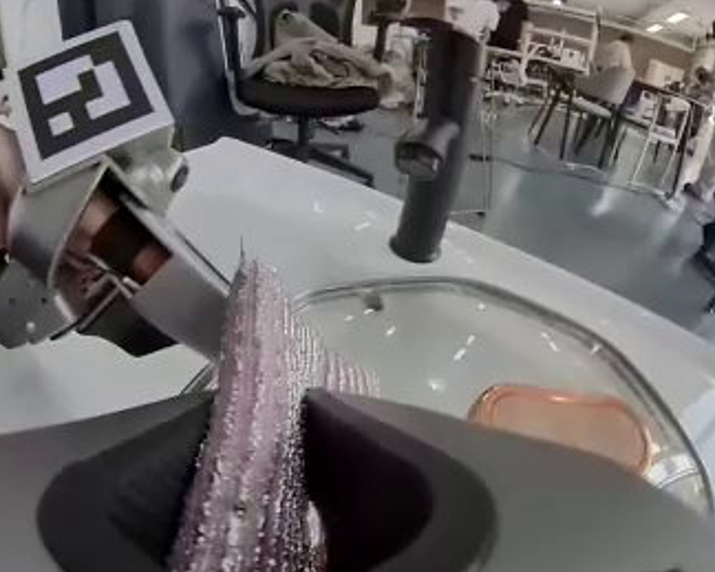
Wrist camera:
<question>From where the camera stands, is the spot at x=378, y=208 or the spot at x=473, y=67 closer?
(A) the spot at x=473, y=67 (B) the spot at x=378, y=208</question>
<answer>A</answer>
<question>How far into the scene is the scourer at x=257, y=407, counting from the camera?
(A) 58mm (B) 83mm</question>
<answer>B</answer>
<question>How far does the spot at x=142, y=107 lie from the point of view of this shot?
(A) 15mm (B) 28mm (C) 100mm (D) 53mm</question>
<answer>C</answer>
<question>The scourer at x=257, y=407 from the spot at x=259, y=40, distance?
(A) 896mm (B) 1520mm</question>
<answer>B</answer>
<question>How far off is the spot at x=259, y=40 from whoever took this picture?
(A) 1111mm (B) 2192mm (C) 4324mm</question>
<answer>A</answer>
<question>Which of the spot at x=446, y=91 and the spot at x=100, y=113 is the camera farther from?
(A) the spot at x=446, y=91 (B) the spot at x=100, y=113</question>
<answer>A</answer>
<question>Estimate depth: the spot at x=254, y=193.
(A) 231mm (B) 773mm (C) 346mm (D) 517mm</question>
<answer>C</answer>
